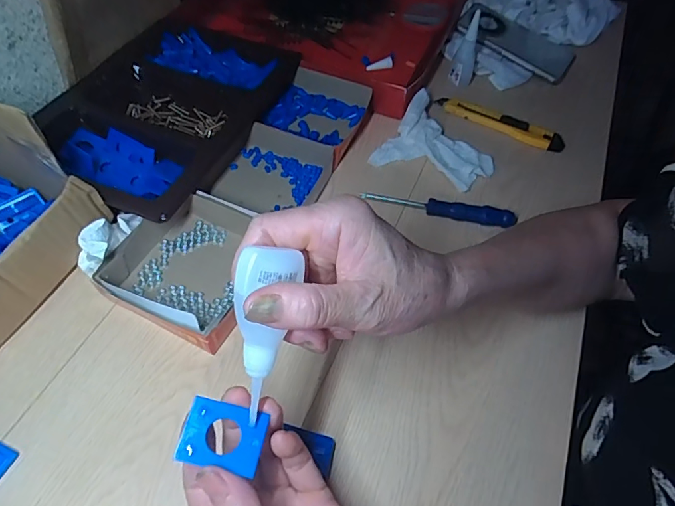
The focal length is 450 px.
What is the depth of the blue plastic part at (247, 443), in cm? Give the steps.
Edges: (182, 427), (262, 448)
Actual span ≈ 4.3 cm
Apparent span = sqrt((262 - 182)^2 + (448 - 427)^2) = 83 px
Distance = focal length * actual span / apparent span = 450 * 4.3 / 83 = 23.3 cm
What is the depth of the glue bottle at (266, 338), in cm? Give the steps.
Edges: (281, 248), (251, 426)
Actual span ≈ 9.2 cm
Apparent span = sqrt((281 - 251)^2 + (426 - 248)^2) = 181 px
Distance = focal length * actual span / apparent span = 450 * 9.2 / 181 = 22.9 cm
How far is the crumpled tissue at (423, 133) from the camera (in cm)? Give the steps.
Edges: (406, 110), (492, 173)
Actual span ≈ 12.3 cm
Apparent span = sqrt((492 - 406)^2 + (173 - 110)^2) = 107 px
Distance = focal length * actual span / apparent span = 450 * 12.3 / 107 = 51.7 cm
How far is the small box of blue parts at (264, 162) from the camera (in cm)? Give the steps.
Edges: (231, 162), (322, 192)
Actual span ≈ 10.2 cm
Apparent span = sqrt((322 - 231)^2 + (192 - 162)^2) = 96 px
Distance = focal length * actual span / apparent span = 450 * 10.2 / 96 = 47.8 cm
